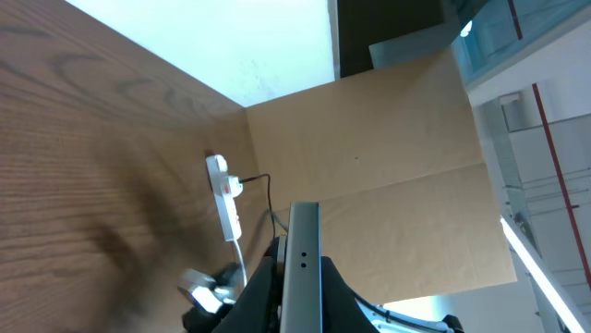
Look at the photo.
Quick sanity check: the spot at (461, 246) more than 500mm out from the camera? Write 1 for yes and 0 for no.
1
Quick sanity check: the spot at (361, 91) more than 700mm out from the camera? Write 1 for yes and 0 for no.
1
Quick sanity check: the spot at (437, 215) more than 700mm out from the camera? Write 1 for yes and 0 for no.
1
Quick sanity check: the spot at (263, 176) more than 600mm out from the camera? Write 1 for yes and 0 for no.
1
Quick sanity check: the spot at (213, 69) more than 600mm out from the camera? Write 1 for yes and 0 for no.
1
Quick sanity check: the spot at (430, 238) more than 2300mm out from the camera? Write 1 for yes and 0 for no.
0
